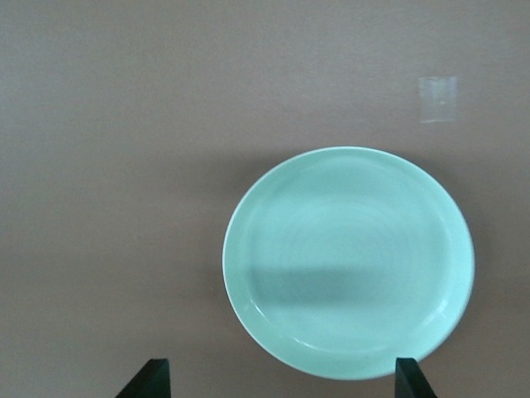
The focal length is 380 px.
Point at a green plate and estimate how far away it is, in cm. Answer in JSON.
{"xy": [348, 263], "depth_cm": 29.8}
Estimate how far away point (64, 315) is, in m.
0.337
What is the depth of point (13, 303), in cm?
33.8
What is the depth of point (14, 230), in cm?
31.9
